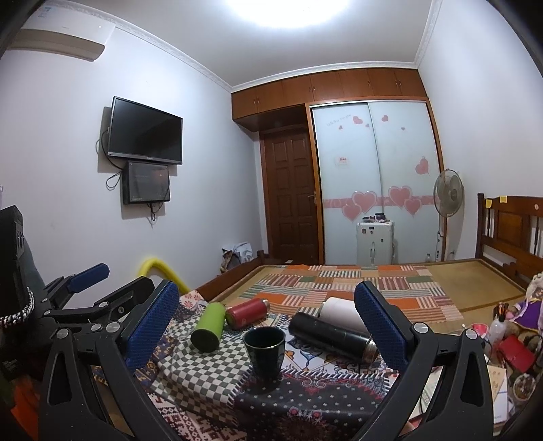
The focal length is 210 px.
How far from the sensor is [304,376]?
0.313 metres

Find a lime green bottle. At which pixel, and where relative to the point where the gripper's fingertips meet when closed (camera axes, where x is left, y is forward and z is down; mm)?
[209, 326], offset (128, 296, 194)

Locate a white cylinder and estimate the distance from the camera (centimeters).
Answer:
(343, 314), 41.2 centimeters

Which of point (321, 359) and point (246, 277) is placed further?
point (246, 277)

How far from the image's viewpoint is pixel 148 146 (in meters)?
1.307

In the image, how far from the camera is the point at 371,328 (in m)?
0.091

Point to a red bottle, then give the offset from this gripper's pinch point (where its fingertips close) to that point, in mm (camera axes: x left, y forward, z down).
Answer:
(247, 313), offset (49, 395, 198)

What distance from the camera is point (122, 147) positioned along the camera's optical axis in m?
1.094

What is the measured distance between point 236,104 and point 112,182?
210.4 cm

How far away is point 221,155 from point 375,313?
2536mm

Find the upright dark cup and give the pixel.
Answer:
(264, 347)

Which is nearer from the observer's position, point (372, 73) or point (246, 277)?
point (246, 277)

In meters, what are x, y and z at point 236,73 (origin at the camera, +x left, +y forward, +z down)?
(0.374, 2.156, -1.931)

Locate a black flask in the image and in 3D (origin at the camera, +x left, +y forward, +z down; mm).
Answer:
(331, 337), at (-132, 363, 224)

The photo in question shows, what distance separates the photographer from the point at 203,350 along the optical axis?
15.99 inches

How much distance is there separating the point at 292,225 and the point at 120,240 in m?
2.426

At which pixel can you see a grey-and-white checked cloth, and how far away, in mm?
(204, 373), 328 mm

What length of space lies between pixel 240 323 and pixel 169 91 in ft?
6.603

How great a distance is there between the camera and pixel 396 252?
2.048 metres

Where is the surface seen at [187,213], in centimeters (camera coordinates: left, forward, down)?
(71.5, 184.0, -10.3)

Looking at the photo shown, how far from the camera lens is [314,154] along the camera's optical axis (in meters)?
2.301

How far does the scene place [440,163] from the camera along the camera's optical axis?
169.4 cm

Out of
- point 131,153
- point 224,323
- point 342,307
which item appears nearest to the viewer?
point 342,307
